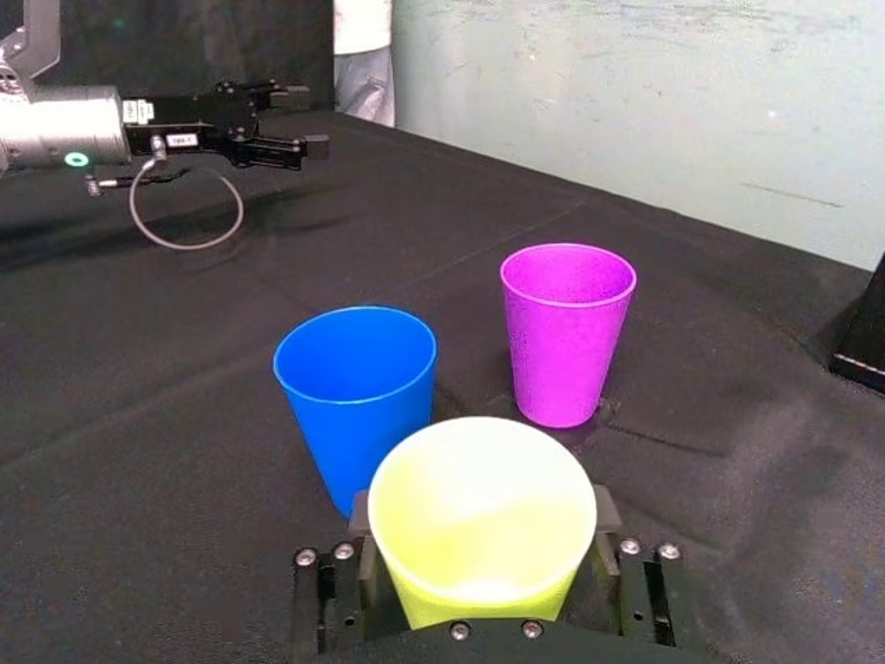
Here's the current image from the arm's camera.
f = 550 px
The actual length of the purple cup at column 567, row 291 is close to 95 mm.
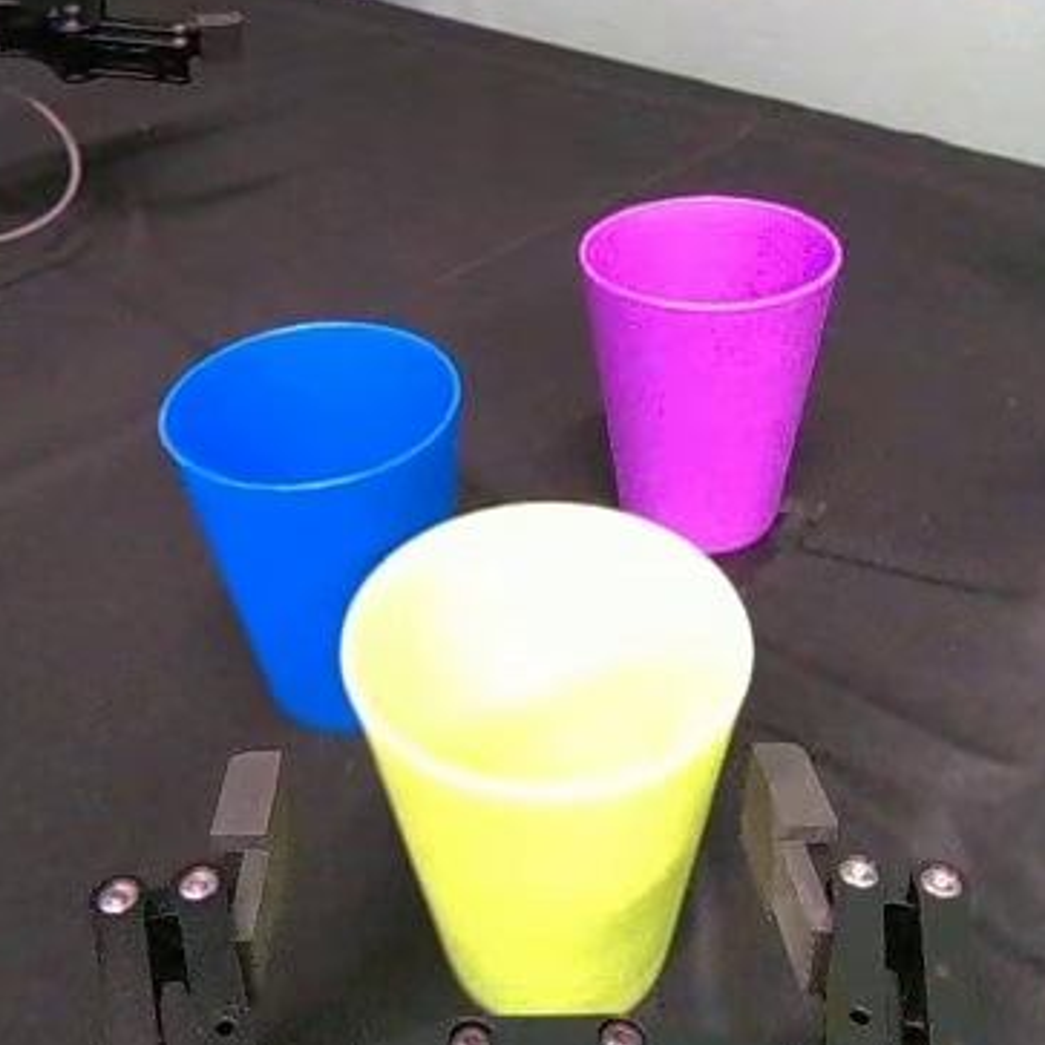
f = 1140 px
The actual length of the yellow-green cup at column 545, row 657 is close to 88 mm.
